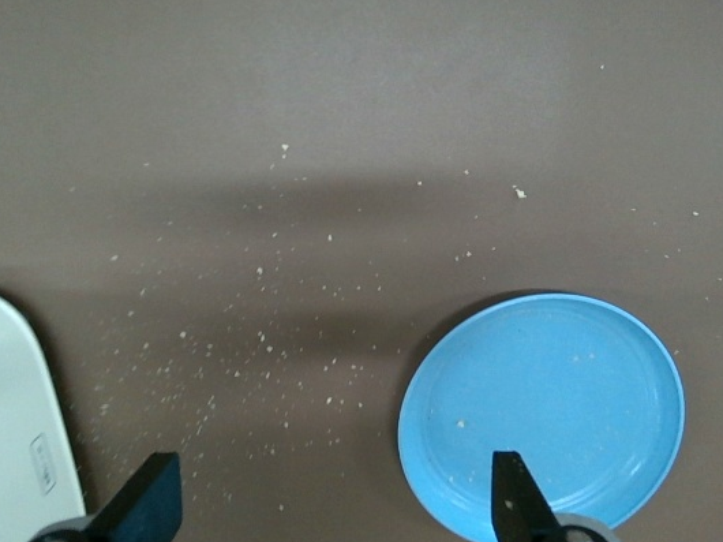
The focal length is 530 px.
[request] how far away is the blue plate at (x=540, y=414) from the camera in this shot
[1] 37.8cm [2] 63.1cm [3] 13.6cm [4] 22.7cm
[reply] 1
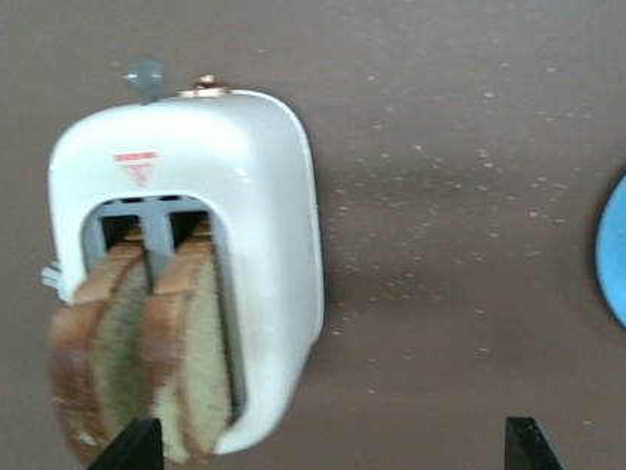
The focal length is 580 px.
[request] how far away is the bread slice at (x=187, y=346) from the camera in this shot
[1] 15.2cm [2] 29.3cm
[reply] 2
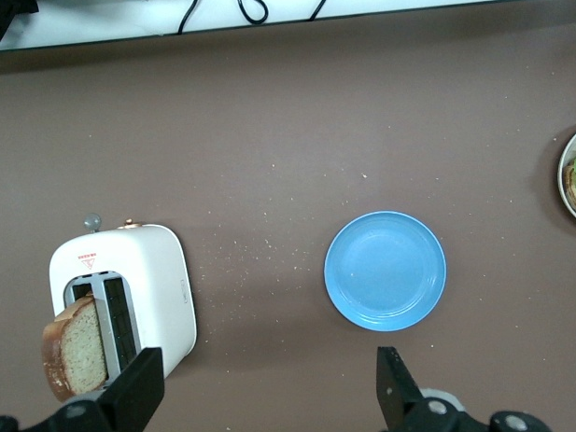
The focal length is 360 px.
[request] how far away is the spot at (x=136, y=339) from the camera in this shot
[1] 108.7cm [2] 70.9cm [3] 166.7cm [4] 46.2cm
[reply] 4
